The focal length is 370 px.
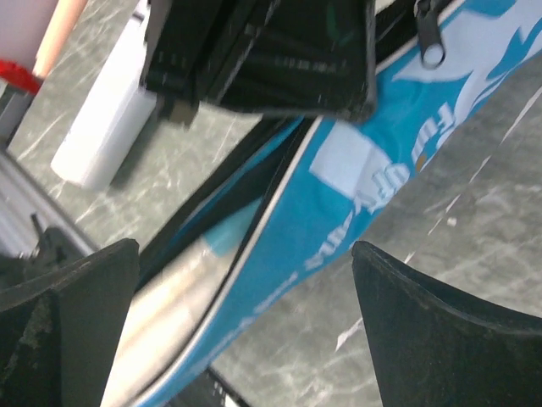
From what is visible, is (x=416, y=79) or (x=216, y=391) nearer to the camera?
(x=416, y=79)

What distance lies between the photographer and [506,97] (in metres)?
0.309

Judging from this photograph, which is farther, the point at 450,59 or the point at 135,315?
the point at 135,315

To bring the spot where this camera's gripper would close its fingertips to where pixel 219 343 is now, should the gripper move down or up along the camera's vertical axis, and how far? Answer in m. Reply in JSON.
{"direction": "down", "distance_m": 0.054}

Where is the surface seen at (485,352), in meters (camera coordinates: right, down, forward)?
(0.036, 0.025, 0.063)

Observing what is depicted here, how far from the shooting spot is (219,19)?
0.101 metres

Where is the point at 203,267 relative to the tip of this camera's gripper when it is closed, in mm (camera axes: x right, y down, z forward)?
(-23, 15, 37)

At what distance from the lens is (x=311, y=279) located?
1.152 feet

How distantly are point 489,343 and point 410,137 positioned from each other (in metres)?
0.133

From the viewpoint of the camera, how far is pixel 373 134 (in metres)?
0.172

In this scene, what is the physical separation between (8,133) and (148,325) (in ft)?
1.585

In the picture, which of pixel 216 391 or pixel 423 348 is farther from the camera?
pixel 216 391

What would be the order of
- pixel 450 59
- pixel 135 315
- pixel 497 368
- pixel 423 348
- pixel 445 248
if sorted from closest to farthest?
pixel 497 368
pixel 423 348
pixel 450 59
pixel 135 315
pixel 445 248

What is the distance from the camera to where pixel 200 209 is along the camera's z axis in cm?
17.8

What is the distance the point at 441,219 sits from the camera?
0.319m

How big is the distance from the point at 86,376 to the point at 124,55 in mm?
347

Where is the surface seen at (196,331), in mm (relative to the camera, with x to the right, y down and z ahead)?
(-36, 62, 176)

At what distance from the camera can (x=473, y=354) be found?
0.219 ft

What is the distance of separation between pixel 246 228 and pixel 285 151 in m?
0.043

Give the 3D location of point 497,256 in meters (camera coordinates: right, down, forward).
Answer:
(0.184, 0.043, 0.303)

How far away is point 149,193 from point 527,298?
37.4 centimetres

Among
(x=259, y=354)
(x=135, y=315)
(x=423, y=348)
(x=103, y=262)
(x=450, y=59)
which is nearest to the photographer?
(x=423, y=348)

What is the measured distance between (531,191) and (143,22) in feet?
1.248

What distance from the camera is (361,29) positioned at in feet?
0.411

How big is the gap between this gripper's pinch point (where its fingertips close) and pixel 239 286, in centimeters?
3.5

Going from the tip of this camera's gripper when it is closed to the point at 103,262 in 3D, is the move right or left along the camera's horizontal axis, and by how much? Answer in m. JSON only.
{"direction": "left", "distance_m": 0.042}

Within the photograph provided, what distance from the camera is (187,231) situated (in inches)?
7.21
